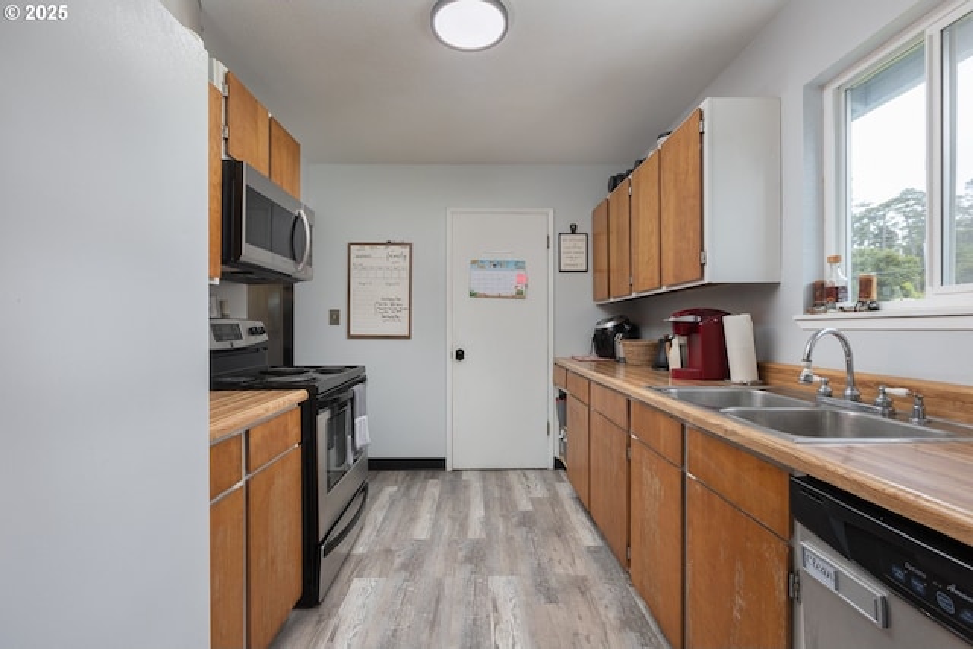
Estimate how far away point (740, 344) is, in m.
1.90
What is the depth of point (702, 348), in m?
2.05
